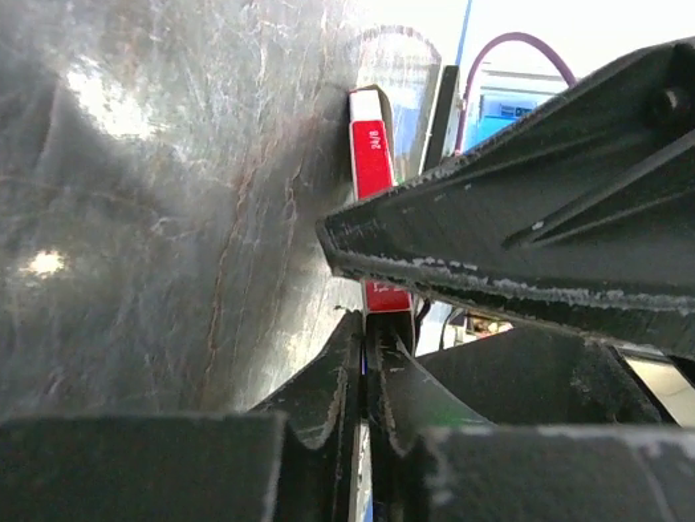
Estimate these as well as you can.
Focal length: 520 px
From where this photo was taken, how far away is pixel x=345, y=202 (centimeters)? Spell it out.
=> nineteen centimetres
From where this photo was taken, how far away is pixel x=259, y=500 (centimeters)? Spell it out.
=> four centimetres
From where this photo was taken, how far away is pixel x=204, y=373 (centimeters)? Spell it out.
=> eleven centimetres
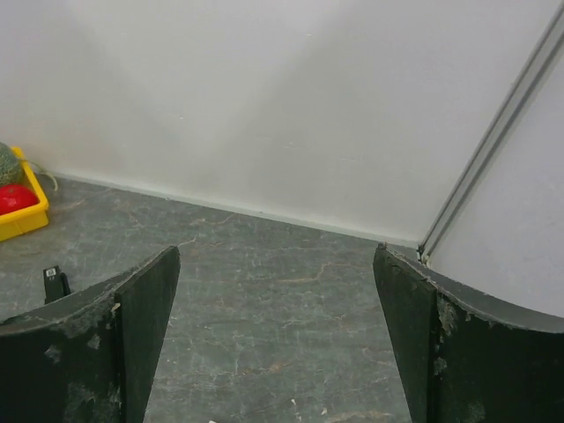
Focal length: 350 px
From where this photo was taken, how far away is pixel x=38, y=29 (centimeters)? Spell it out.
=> sixty-three centimetres
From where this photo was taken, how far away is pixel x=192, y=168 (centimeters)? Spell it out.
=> seventy-eight centimetres
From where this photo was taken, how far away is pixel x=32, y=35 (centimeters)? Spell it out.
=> sixty-four centimetres
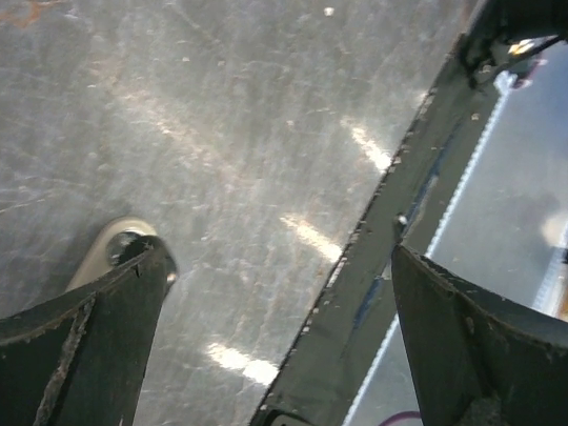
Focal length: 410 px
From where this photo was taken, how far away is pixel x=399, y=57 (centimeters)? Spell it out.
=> forty centimetres
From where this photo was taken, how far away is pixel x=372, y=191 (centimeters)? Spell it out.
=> forty centimetres
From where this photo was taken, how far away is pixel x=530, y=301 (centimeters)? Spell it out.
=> sixty-eight centimetres
